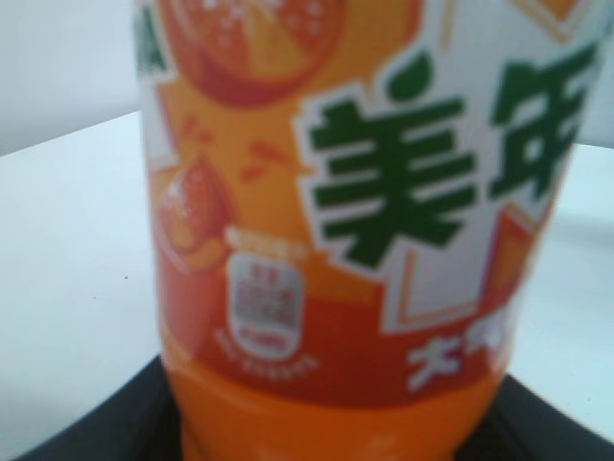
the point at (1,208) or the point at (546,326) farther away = point at (1,208)
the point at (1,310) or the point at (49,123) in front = point at (1,310)
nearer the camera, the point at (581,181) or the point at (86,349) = point at (86,349)
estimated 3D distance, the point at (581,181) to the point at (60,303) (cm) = 49.4
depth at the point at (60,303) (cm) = 28.7
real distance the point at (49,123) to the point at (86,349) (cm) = 43.7
